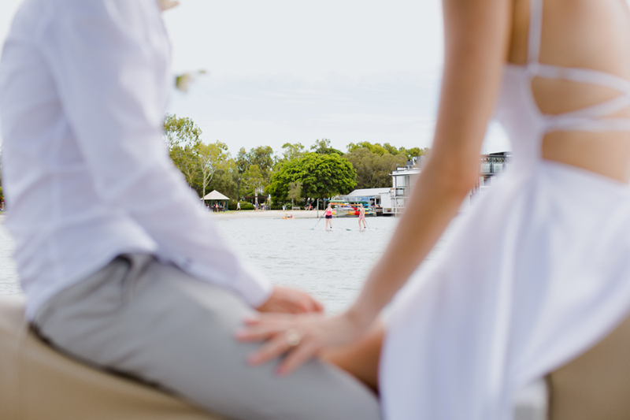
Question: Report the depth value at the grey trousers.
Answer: ~115.1 cm

